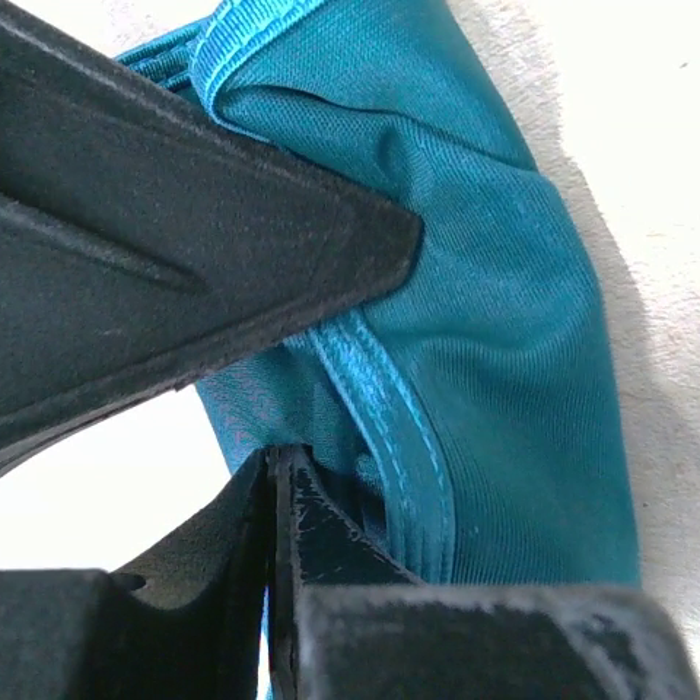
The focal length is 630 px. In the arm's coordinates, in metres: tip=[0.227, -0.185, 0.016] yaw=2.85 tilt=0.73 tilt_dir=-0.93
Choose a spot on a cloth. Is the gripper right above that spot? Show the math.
Cloth: pixel (444, 393)
Spot straight below the gripper: (299, 448)
Offset right in the image: about 0.043 m
Offset up in the image: about 0.037 m
Image right, in the arm's axes = (cos(yaw), sin(yaw)) = (cos(2.85), sin(2.85)) = (-0.958, 0.287)
Image up, in the arm's axes = (-sin(yaw), cos(yaw)) = (-0.287, -0.958)
Move = offset right * image right + offset up * image up = 0.043 * (-0.958, 0.287) + 0.037 * (-0.287, -0.958) = (-0.052, -0.023) m
Goal = tip + move = (0.227, -0.185) + (-0.052, -0.023) = (0.175, -0.208) m
Distance to move = sqrt((-0.052)^2 + (-0.023)^2) = 0.057 m
Lined up (within 0.02 m)? 0.057 >= 0.02, so no
